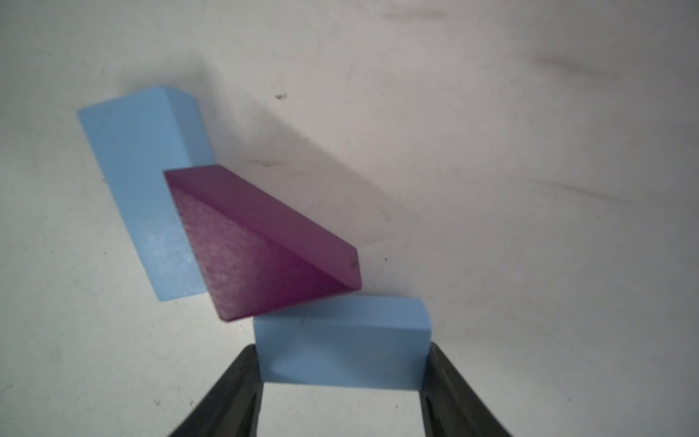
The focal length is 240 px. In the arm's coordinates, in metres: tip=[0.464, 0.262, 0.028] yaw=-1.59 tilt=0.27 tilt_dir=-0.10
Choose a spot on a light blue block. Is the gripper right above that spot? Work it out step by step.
Light blue block: at (343, 341)
Where the gripper would land: (344, 358)
Gap right in the image ≈ -0.001 m
Gap up in the image ≈ 0.014 m
Image right, in the arm's axes = (cos(yaw), sin(yaw)) = (cos(-1.59), sin(-1.59)) = (-0.019, -1.000)
Image up, in the arm's axes = (-sin(yaw), cos(yaw)) = (1.000, -0.019)
Move = gap right × image right + gap up × image up = -0.001 × (-0.019, -1.000) + 0.014 × (1.000, -0.019) = (0.014, 0.001) m
Target = tip + move = (0.464, 0.262) + (0.014, 0.001) = (0.478, 0.263) m
Length of the move = √(0.014² + 0.001²) = 0.014 m
Lined up (within 0.02 m)? 0.014 < 0.02, so yes
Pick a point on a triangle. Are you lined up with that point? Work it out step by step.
Triangle: at (261, 246)
Where the gripper would land: (344, 358)
Gap right in the image ≈ -0.023 m
Gap up in the image ≈ 0.050 m
Image right, in the arm's axes = (cos(yaw), sin(yaw)) = (cos(-1.59), sin(-1.59)) = (-0.019, -1.000)
Image up, in the arm's axes = (-sin(yaw), cos(yaw)) = (1.000, -0.019)
Move = gap right × image right + gap up × image up = -0.023 × (-0.019, -1.000) + 0.050 × (1.000, -0.019) = (0.050, 0.022) m
Target = tip + move = (0.464, 0.262) + (0.050, 0.022) = (0.514, 0.284) m
Length of the move = √(0.050² + 0.022²) = 0.055 m
Lined up (within 0.02 m)? 0.055 ≥ 0.02, so no
